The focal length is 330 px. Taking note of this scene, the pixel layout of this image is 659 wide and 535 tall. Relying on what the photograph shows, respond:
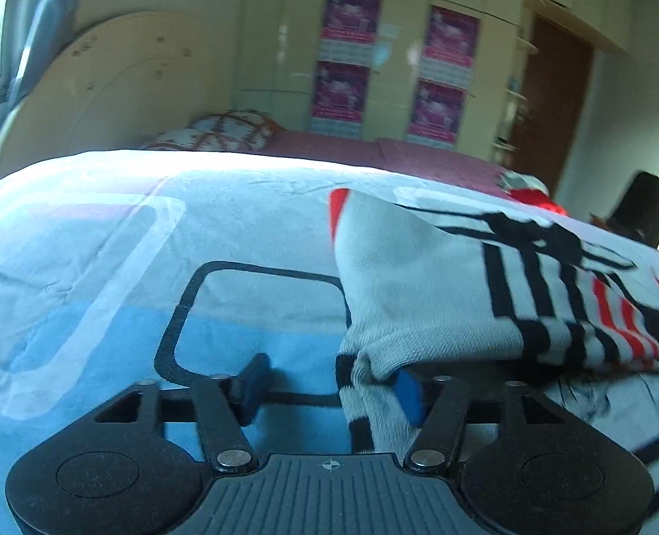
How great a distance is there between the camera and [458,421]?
72 mm

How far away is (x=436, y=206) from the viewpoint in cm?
33.2

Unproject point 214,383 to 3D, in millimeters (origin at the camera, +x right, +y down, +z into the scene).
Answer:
(-35, 35, 91)

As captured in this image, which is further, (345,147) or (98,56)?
(345,147)

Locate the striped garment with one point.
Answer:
(420, 288)

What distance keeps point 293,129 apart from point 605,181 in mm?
2963

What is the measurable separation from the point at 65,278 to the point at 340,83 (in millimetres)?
2453

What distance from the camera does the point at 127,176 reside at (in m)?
0.319

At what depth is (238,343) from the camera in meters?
0.151

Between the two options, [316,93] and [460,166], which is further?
[316,93]

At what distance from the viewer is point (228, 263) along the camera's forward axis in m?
0.202

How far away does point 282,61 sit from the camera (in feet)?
6.819

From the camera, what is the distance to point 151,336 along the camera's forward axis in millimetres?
146

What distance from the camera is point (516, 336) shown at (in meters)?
0.135

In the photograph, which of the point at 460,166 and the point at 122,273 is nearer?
the point at 122,273

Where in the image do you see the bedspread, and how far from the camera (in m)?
(111, 244), 0.206 m

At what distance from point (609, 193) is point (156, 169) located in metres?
3.522

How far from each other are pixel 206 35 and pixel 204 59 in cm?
15.5

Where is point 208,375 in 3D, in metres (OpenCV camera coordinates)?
(-0.054, 0.047, 0.134)
